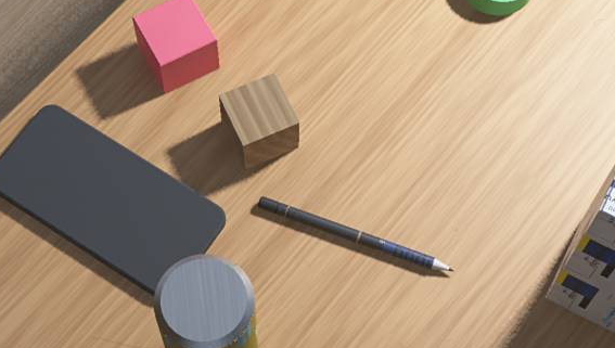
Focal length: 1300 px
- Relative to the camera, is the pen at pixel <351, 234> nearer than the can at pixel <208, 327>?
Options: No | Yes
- No
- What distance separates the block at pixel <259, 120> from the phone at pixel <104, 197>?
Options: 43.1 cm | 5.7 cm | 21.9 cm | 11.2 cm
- 11.2 cm
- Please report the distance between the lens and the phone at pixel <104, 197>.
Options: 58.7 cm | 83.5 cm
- 83.5 cm
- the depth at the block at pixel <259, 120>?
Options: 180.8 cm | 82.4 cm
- 82.4 cm
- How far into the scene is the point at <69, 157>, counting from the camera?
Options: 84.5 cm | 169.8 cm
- 84.5 cm
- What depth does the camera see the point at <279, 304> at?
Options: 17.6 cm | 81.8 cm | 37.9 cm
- 81.8 cm
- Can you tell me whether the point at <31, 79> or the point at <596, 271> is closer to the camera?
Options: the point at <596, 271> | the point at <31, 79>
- the point at <596, 271>
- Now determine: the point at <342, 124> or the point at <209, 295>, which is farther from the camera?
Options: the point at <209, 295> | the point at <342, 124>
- the point at <342, 124>
